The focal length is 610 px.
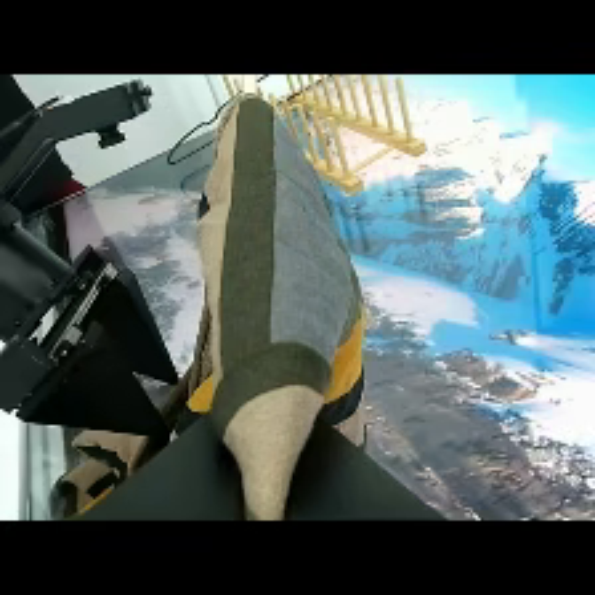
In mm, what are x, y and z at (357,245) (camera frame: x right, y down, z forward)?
(111, -93, 680)

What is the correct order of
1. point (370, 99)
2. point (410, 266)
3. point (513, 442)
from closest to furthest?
point (513, 442) < point (410, 266) < point (370, 99)

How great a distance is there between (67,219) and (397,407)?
67.9 centimetres

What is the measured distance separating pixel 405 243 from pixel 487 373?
0.677 feet

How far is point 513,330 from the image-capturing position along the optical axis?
1.703 feet

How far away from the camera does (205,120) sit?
106.8 centimetres

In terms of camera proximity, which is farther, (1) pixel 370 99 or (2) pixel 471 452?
(1) pixel 370 99

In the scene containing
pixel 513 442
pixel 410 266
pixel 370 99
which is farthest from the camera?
pixel 370 99

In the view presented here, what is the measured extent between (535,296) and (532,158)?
23.0 centimetres

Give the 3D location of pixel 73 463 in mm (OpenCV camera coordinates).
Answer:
(-174, 126, 574)

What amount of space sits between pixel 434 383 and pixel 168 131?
0.740 m

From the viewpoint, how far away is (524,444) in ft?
1.442

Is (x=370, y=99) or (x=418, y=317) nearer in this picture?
(x=418, y=317)

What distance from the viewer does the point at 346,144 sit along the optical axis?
0.851 metres

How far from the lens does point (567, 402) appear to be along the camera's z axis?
1.486 ft

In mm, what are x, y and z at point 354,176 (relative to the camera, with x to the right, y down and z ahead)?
(124, -196, 781)

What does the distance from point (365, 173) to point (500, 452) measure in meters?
0.451

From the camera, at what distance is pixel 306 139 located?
34.59 inches

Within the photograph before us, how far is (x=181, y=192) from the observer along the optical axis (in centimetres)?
91.5

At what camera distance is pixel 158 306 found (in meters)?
0.712

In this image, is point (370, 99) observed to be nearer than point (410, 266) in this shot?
No

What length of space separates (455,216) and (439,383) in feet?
0.779

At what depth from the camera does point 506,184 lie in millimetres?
671
